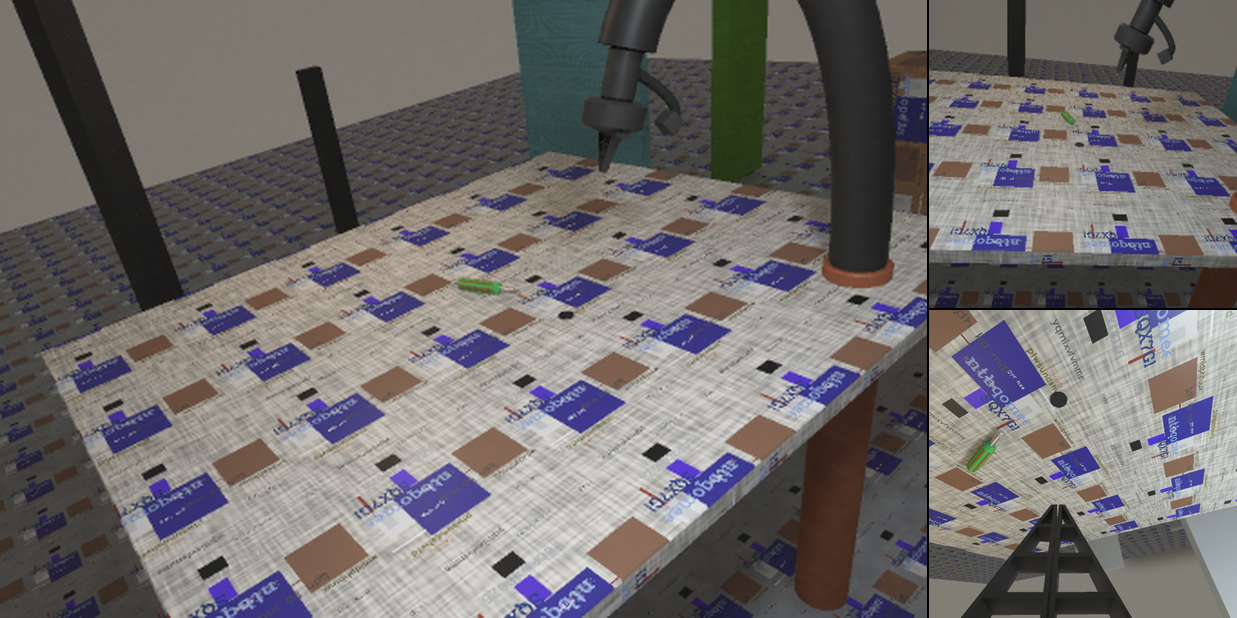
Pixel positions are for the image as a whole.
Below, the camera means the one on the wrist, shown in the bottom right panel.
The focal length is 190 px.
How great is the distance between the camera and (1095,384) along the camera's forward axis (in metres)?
0.263

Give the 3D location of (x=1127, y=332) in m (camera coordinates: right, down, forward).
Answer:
(0.049, -0.145, 0.220)

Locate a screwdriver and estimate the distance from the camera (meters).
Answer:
(983, 453), 0.310 meters

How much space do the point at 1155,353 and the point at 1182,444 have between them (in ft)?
0.652

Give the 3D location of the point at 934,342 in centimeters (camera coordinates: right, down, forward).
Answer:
(-15.8, -12.8, 20.4)

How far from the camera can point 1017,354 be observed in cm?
22.2

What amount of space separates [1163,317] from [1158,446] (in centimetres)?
21.3

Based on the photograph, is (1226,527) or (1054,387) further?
(1226,527)

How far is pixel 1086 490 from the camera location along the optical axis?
0.477 meters

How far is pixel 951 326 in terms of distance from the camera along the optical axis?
0.195 meters

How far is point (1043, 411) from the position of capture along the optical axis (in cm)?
28.5

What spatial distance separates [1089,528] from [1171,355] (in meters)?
0.575

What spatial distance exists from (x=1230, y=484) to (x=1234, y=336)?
0.420m

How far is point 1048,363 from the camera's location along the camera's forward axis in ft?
0.769

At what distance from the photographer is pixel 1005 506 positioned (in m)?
0.494

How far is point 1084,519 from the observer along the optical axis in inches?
24.24

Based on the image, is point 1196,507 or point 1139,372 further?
point 1196,507

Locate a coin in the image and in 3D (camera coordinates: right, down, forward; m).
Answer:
(1059,399), at (-0.034, -0.089, 0.271)

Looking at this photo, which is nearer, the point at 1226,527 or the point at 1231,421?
the point at 1231,421
